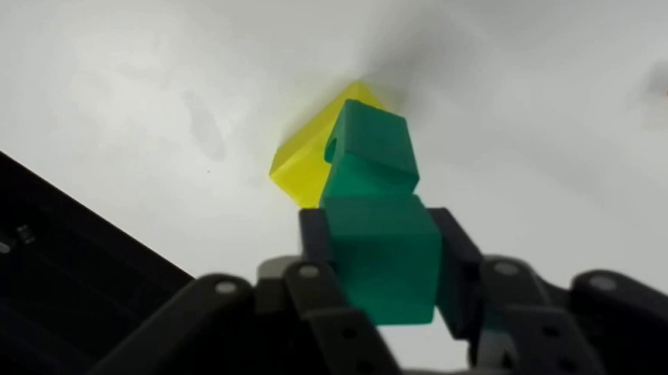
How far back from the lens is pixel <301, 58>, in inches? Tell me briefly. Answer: In camera coordinates, pixel <301, 58> has a depth of 11.0 inches.
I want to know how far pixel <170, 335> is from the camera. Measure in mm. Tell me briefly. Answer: Pixel <170, 335> has a depth from the camera of 101 millimetres.
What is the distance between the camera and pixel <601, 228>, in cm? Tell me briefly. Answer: In camera coordinates, pixel <601, 228> has a depth of 32.0 centimetres.
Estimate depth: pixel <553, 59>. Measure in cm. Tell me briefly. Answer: In this image, the depth of pixel <553, 59> is roughly 27.7 centimetres.
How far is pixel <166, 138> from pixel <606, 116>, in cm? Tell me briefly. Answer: Pixel <166, 138> and pixel <606, 116> are 22.2 centimetres apart.
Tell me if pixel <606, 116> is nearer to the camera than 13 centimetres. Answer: No.
